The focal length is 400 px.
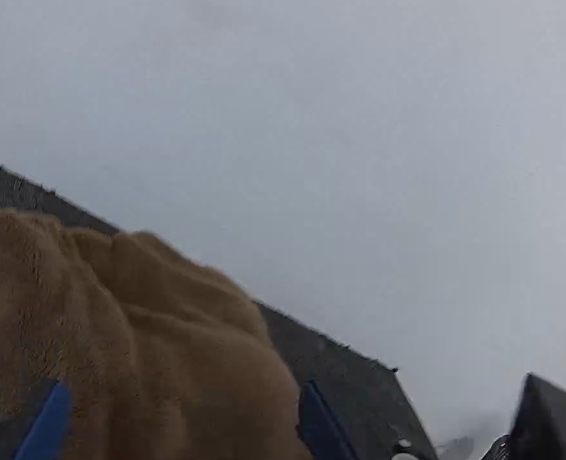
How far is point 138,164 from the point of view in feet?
1.199

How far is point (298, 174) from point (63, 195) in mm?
242

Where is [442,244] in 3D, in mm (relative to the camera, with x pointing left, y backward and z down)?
(-218, -508, 14)

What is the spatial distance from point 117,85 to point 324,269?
303 millimetres

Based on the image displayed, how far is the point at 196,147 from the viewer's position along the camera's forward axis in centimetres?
37.7

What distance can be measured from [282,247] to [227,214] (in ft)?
0.245

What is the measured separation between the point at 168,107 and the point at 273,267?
8.28 inches

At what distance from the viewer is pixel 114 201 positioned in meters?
0.372

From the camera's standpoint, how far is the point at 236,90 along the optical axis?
1.199ft

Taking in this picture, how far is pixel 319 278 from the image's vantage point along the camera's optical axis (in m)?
0.476

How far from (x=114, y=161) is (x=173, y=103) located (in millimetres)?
81

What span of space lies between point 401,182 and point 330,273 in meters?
0.137

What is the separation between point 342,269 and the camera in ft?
1.571

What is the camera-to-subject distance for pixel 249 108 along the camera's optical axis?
0.376 meters

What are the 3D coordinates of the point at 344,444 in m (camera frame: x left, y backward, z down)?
(-0.016, -0.079, 0.047)

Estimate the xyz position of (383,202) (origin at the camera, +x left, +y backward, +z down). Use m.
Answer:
(-0.118, -0.455, -0.034)

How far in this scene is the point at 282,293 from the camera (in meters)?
0.473

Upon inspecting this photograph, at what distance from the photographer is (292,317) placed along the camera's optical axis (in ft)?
1.605
